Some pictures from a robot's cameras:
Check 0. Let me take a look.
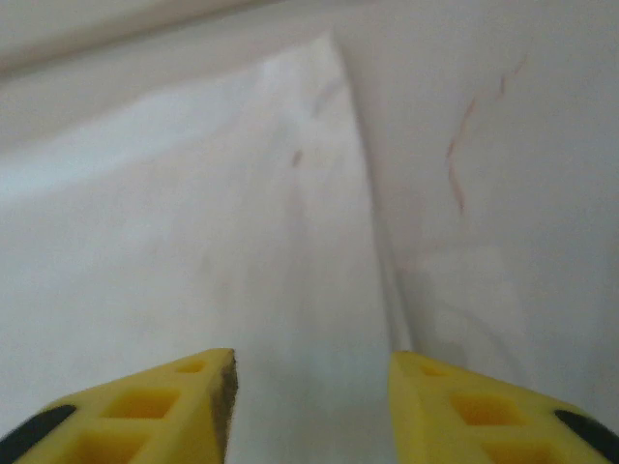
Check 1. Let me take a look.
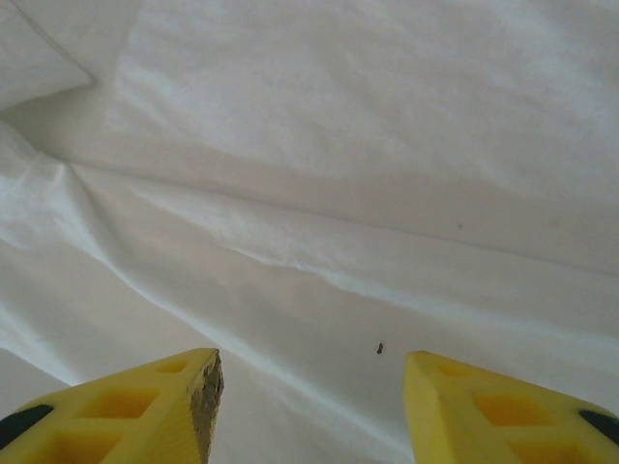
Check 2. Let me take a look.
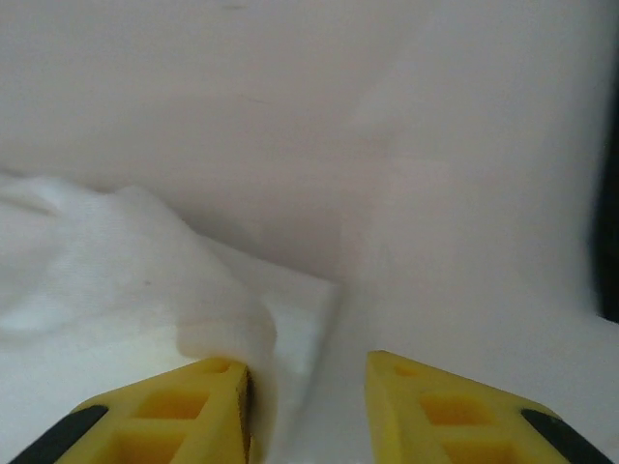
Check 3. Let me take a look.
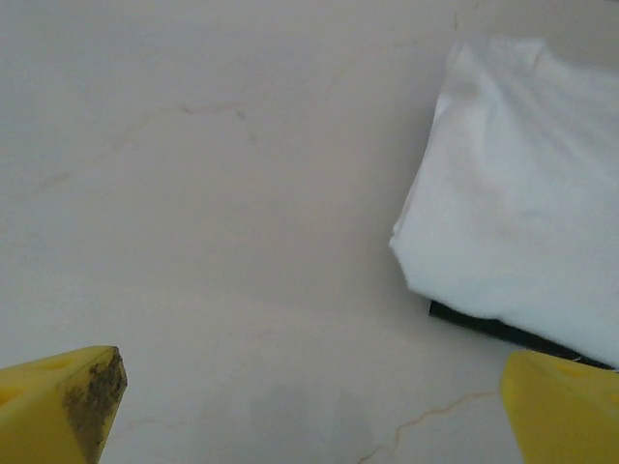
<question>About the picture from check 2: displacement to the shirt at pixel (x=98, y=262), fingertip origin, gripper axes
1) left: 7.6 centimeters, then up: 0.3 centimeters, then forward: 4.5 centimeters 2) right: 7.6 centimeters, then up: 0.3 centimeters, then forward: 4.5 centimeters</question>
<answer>1) left: 7.6 centimeters, then up: 0.3 centimeters, then forward: 4.5 centimeters</answer>
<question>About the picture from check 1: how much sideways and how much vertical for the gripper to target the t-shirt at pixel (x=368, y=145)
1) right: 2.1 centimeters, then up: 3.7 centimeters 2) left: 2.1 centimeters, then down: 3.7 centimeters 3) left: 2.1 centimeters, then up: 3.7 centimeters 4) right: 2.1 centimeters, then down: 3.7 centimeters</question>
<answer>1) right: 2.1 centimeters, then up: 3.7 centimeters</answer>
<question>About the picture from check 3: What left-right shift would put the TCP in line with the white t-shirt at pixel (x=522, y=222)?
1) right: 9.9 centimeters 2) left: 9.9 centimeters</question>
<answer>1) right: 9.9 centimeters</answer>
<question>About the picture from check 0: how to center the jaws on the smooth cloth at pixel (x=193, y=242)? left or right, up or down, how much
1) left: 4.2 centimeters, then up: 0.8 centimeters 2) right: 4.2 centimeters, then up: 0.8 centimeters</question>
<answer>1) left: 4.2 centimeters, then up: 0.8 centimeters</answer>
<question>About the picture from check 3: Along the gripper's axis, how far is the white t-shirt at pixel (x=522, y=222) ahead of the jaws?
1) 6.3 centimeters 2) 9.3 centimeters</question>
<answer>2) 9.3 centimeters</answer>
